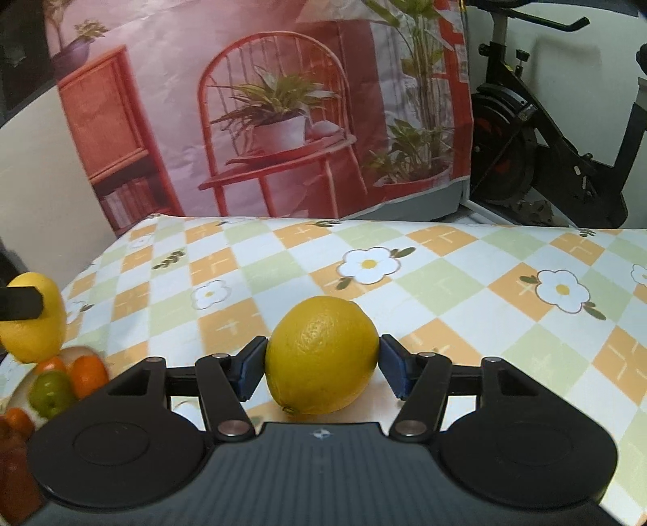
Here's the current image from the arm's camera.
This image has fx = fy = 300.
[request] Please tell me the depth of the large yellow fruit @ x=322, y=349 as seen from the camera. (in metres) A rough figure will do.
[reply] 0.12 metres.
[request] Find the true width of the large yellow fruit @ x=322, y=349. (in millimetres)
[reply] 48 millimetres.
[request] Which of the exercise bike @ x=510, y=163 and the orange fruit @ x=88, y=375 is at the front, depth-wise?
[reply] The orange fruit.
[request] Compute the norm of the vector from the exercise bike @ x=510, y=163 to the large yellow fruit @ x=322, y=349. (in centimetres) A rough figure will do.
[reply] 119 centimetres.
